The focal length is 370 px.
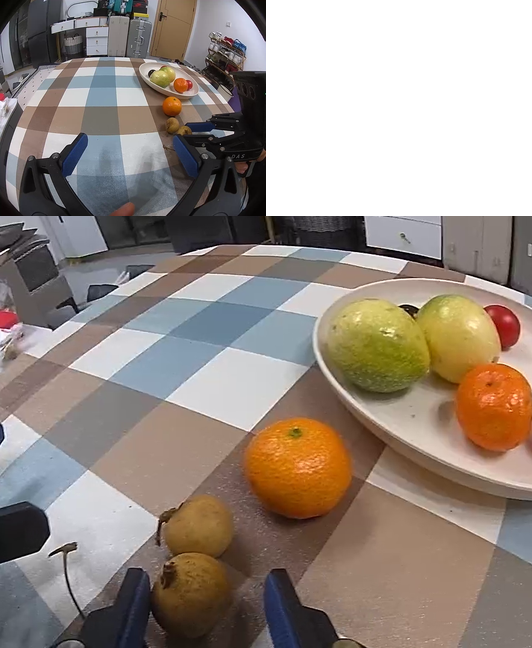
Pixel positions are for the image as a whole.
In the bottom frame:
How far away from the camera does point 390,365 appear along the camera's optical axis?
0.17m

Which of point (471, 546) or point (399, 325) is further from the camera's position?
point (399, 325)

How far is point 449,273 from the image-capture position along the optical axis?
12.86 inches

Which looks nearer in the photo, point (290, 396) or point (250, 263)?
point (290, 396)

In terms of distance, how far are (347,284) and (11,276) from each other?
3.801ft

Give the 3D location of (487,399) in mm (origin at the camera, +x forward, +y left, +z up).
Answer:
(142, -98, 18)

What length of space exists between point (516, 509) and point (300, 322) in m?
0.19

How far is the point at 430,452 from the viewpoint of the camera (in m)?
0.13

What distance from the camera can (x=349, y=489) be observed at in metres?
0.16

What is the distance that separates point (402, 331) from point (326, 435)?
0.229 ft

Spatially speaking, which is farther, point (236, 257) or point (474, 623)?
point (236, 257)

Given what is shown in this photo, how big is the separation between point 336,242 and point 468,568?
1.79m

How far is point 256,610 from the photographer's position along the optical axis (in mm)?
123

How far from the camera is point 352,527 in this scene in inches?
5.64

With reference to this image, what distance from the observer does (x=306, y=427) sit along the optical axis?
0.14m

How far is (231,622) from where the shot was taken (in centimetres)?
12.0

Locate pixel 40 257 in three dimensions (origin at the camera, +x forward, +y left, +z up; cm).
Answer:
(136.6, 99.8, 87.6)
